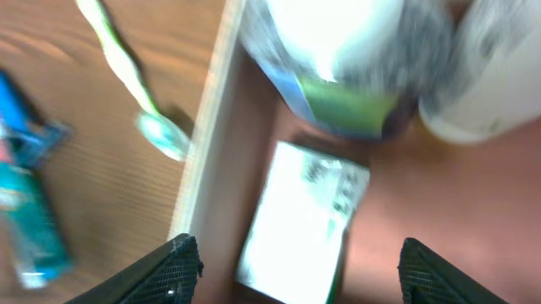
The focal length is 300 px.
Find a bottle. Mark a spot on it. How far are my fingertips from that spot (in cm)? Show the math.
Where the fingertips would meet: pixel (294, 261), depth ≈ 9.5 cm
Bottle: pixel (348, 43), depth ≈ 8.7 cm
Forward = object depth - fingertip depth = 8.7 - 9.5 = -0.8 cm
Right of the fingertips ≈ 1.6 cm
Down from the fingertips ≈ -6.6 cm
Distance = √(forward² + right² + down²) = √((-0.8)² + 1.6² + (-6.6)²) = 6.8 cm
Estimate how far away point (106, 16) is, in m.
0.26
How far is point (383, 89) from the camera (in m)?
0.11
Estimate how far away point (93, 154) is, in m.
0.24
